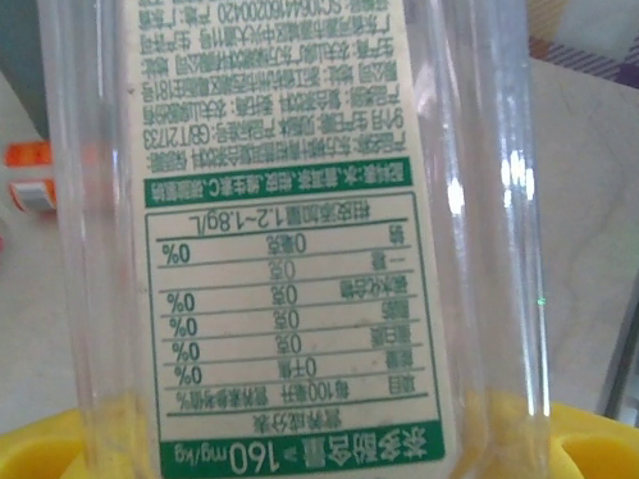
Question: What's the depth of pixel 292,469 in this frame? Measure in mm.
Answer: 63 mm

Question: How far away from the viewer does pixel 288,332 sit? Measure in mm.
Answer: 65 mm

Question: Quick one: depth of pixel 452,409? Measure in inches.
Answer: 2.6 in

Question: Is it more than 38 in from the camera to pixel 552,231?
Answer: no

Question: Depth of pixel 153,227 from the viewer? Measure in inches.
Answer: 2.6 in

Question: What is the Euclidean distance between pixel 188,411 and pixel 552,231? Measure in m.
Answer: 0.418 m

